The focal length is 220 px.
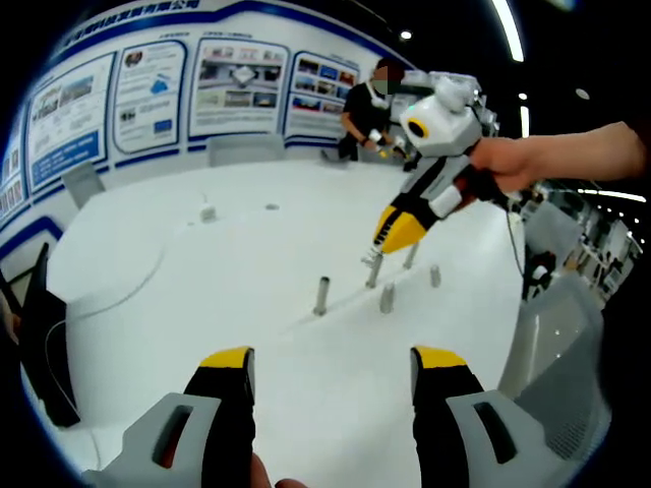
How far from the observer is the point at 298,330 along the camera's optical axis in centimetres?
24.8

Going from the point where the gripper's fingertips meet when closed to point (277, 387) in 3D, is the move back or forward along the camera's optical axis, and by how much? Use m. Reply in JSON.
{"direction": "forward", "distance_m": 0.065}

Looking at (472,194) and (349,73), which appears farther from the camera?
(349,73)

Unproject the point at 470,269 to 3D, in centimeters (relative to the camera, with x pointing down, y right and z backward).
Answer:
(4.9, 33.1, -42.6)

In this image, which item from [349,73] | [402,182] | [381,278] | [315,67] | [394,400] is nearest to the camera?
[394,400]

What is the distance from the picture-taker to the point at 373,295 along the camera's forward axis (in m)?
0.321

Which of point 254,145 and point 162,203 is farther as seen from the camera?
point 254,145

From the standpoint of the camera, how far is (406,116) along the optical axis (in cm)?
18.7

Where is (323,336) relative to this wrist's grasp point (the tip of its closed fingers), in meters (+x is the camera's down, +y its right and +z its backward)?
(0.047, -0.010, -0.131)

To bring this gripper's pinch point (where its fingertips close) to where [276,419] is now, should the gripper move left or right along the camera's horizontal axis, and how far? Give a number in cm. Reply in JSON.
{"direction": "left", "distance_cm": 5.3}

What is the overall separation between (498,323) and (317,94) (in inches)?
103.69

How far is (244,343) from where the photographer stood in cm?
21.8

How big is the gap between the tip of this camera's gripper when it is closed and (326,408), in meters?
0.111

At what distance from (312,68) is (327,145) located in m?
1.039

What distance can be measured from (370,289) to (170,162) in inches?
83.40

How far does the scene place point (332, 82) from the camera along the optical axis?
6.655 feet

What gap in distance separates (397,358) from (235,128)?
224.2 cm

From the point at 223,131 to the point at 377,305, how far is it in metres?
2.135

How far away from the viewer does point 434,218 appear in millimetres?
193

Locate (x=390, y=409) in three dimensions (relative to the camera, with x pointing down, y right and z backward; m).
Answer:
(0.166, 0.063, -0.171)

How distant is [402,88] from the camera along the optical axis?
225.3 centimetres

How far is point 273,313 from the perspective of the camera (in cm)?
26.3

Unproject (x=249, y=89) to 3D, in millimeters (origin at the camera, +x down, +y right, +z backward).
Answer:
(-1549, -771, -1579)

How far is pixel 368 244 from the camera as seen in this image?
17.73 inches

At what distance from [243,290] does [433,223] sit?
25.8 cm

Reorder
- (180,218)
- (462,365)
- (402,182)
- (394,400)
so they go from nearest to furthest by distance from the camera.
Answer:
(462,365)
(394,400)
(180,218)
(402,182)

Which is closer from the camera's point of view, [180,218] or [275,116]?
[180,218]
